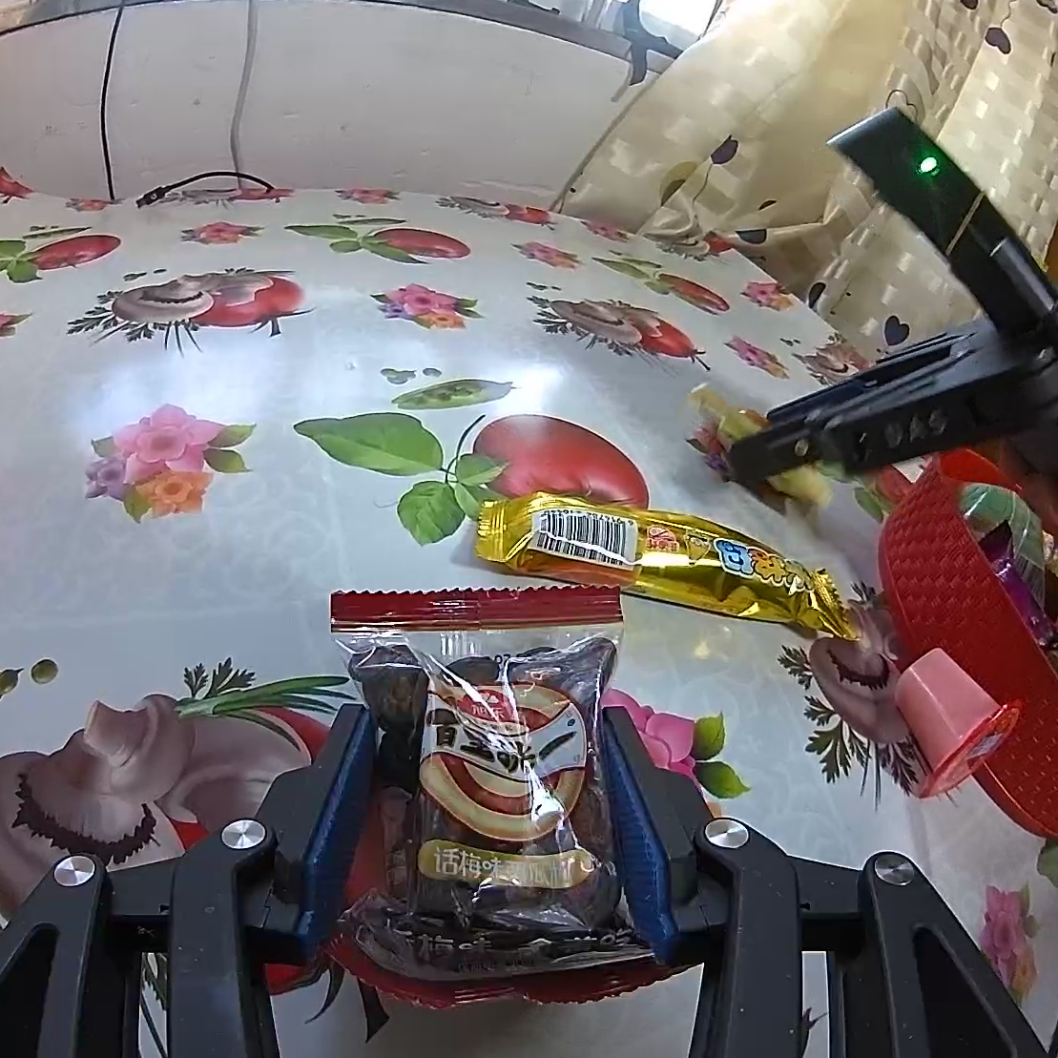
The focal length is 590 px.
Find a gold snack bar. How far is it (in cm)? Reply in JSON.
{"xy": [659, 559], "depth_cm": 16.5}
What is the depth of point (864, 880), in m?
0.061
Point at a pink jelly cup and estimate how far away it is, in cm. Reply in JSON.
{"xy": [950, 721], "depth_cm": 14.1}
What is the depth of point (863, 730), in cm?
16.5
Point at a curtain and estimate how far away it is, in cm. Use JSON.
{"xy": [817, 154], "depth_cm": 47.5}
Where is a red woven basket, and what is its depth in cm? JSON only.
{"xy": [960, 640], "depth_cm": 16.6}
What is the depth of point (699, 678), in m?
0.163
